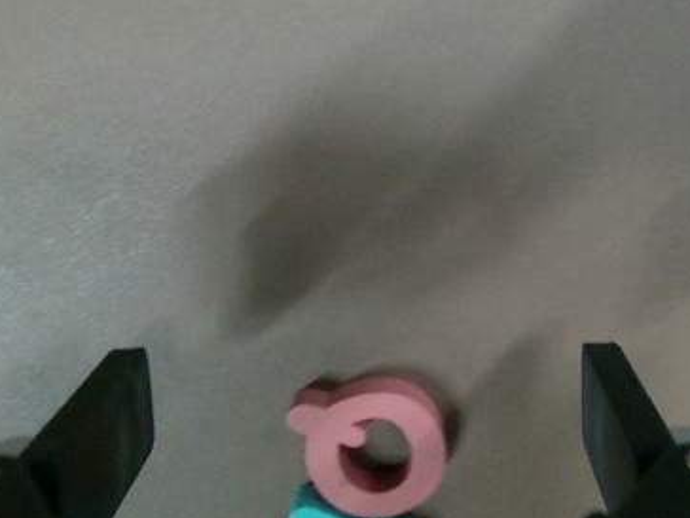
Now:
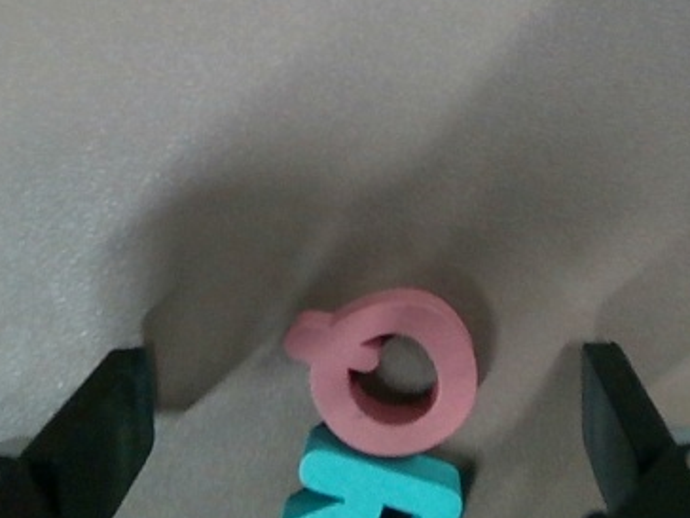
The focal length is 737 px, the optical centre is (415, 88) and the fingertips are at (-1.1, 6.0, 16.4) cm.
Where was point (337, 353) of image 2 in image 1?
[330, 430]
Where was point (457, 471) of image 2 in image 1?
out of view
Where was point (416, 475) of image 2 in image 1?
out of view
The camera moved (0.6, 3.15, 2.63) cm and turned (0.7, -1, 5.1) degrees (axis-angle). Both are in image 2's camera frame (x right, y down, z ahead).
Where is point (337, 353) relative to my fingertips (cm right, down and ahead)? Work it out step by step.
Same point in image 1: (330, 430)
Lens distortion: small
Corrected for the turn = (330, 430) rotated by (-0.7, 1, -5.1) degrees = (374, 446)
Parallax in y = 446 − 353 = 93 px
Pixels from centre = 446 − 88 = 358 px
Depth = (focal length × move down − pixels from centre × move ahead) / parallax = (737 × 3.15 − 358 × 2.63) / 93 = (2321.55 − 941.54) / 93 = 1380.01 / 93 = 14.8 cm
Right of the camera = (x − centre x) × depth / focal length = (337 − 415) × 14.8 / 737 = -1.6 cm
Down from the camera = (y − centre y) × depth / focal length = (353 − 88) × 14.8 / 737 = 5.3 cm
From the fingertips = (right, down, depth) − fingertips = (-1.6, 5.3, 14.8) − (-1.1, 6.0, 16.4) = (-0.5, -0.7, -1.6) cm
Would closing now pinch that exact spot? yes
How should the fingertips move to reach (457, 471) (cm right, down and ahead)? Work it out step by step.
Same point in image 1: out of view, so can't triangulate
Depth by eye ≈ 15.4 cm
Right of the camera = (x − centre x) × depth / focal length = (457 − 415) × 15.4 / 737 = 0.9 cm
Down from the camera = (y − centre y) × depth / focal length = (471 − 88) × 15.4 / 737 = 8.0 cm
From the fingertips = (right, down, depth) − fingertips = (0.9, 8.0, 15.4) − (-1.1, 6.0, 16.4) = (2.0, 2.0, -1.0) cm
Would closing now pinch that exact spot? no
